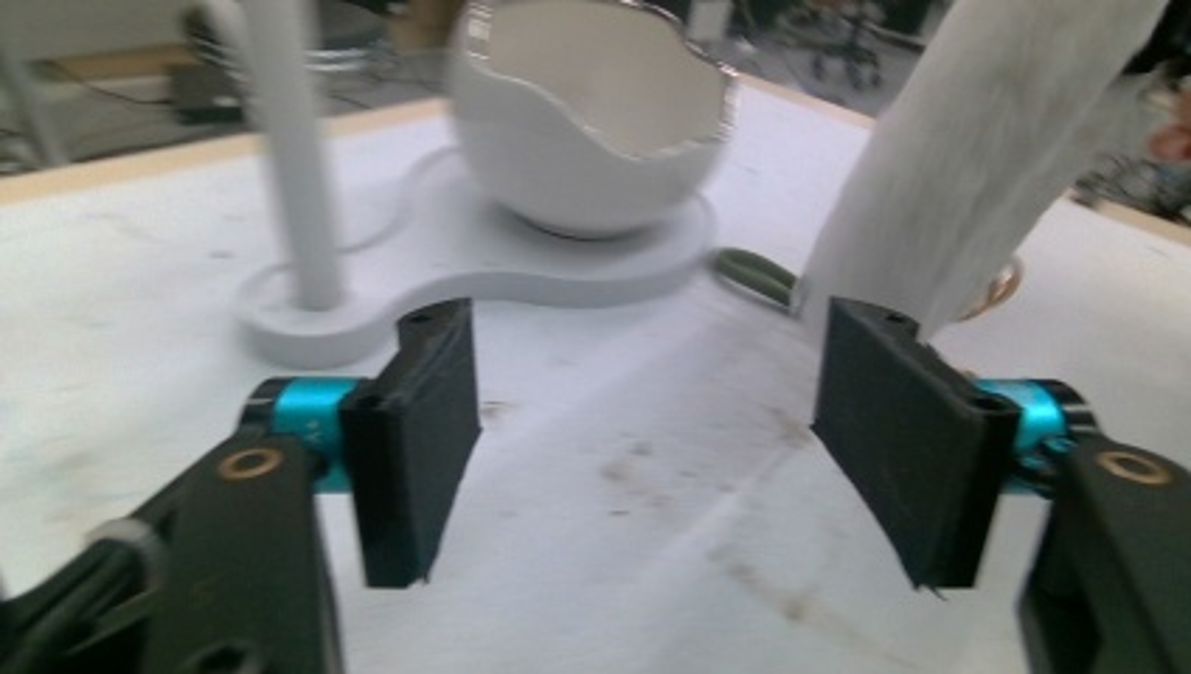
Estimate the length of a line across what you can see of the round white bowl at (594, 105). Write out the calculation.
True span ≈ 12.7 cm
Edge pixels: (453, 119), (731, 119)
Span in the image = 731 - 453 = 278 px
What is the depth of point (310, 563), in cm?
5.5
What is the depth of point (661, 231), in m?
0.323
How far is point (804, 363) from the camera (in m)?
0.271
